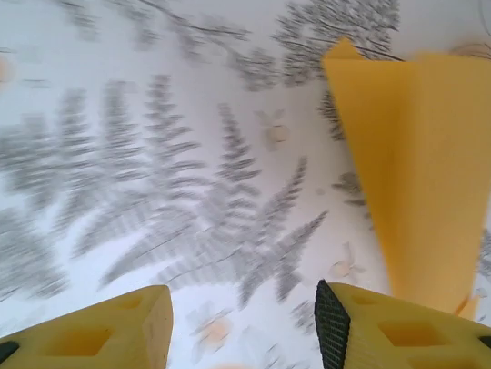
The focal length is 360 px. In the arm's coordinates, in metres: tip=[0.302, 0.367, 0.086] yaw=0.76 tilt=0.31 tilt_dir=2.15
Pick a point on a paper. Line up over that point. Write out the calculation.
Paper: at (426, 173)
Where the gripper would land: (235, 218)
Offset right in the picture ~ 0.086 m
Offset up in the picture ~ 0.022 m
Picture right, in the arm's axes = (cos(yaw), sin(yaw)) = (cos(0.76), sin(0.76)) = (0.725, 0.689)
Picture up, in the arm's axes = (-sin(yaw), cos(yaw)) = (-0.689, 0.725)
Move = offset right * picture right + offset up * picture up = 0.086 * (0.725, 0.689) + 0.022 * (-0.689, 0.725) = (0.047, 0.075) m
Goal = tip + move = (0.302, 0.367) + (0.047, 0.075) = (0.349, 0.442) m
Length of the move = sqrt(0.047**2 + 0.075**2) = 0.089 m
Lined up already (within 0.02 m)? 0.089 >= 0.02, so no
